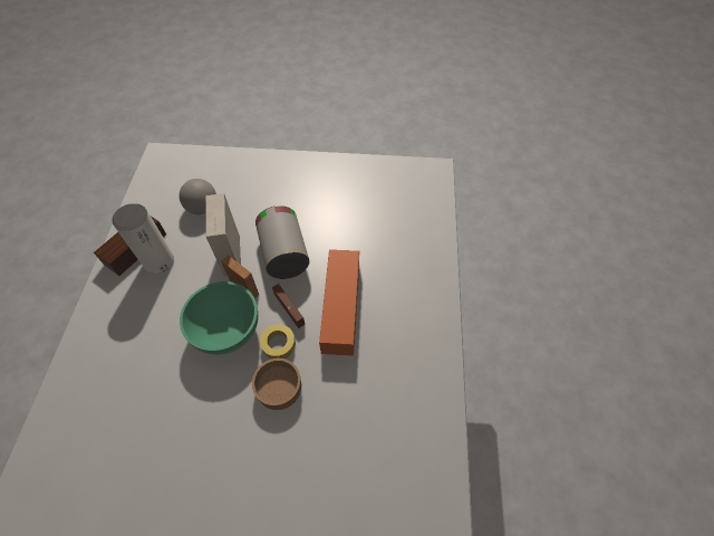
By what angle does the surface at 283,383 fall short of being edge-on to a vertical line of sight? 90 deg.
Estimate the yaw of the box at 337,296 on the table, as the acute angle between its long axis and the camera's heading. 3 deg.
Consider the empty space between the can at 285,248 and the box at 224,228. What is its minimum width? 3.6 cm.
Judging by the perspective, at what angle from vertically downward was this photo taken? 32 deg.
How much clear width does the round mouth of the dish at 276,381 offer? 6.4 cm.
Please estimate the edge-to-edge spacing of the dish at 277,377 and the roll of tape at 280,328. 0.8 cm.
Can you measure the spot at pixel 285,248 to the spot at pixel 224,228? 9.9 cm.
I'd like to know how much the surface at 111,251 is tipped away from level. 0 deg.
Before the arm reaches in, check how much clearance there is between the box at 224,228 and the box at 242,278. 0.6 cm.
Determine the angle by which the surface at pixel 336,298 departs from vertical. 90 deg.
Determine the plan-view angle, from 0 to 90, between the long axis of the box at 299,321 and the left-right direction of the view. 54 deg.
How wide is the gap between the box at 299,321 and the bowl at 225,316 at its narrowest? 4.0 cm.
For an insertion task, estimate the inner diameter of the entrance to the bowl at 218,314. 10.9 cm.
